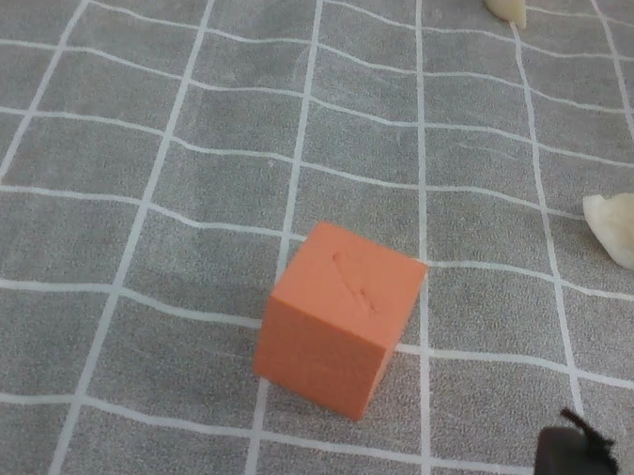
- width across the orange cube at column 341, row 317: 35 mm.
